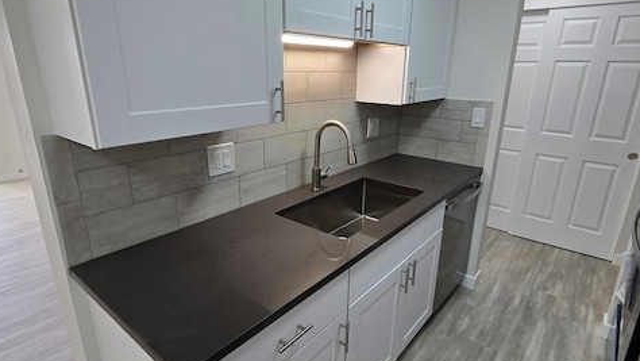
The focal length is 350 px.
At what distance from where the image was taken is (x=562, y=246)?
3.13 meters

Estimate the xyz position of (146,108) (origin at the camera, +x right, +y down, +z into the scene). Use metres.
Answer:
(-0.44, -0.18, 0.90)

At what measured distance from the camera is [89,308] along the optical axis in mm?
1187

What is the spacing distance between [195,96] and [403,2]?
1155mm

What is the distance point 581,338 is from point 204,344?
231cm

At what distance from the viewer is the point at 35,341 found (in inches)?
83.6

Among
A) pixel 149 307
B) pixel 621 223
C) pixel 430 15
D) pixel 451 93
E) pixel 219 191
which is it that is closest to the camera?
pixel 149 307

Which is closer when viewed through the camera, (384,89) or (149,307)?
(149,307)

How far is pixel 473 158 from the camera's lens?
229 centimetres

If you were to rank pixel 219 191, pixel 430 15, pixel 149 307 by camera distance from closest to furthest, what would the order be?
1. pixel 149 307
2. pixel 219 191
3. pixel 430 15

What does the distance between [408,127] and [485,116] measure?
1.75 feet

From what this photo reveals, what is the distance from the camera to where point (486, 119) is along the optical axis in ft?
7.14

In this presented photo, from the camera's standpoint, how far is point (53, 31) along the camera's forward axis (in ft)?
2.81

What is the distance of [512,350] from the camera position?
6.57 ft

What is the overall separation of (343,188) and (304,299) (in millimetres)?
967

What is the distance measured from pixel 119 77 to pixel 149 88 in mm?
71

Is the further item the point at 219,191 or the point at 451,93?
the point at 451,93

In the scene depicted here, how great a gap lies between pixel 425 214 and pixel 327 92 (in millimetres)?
816

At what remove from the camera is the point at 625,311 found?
151 cm

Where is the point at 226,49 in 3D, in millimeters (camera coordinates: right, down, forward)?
(-269, -378, 1024)

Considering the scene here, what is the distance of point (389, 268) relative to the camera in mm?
1488

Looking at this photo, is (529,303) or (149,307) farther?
(529,303)

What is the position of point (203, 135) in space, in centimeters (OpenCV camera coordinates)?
(-45, -17, 137)
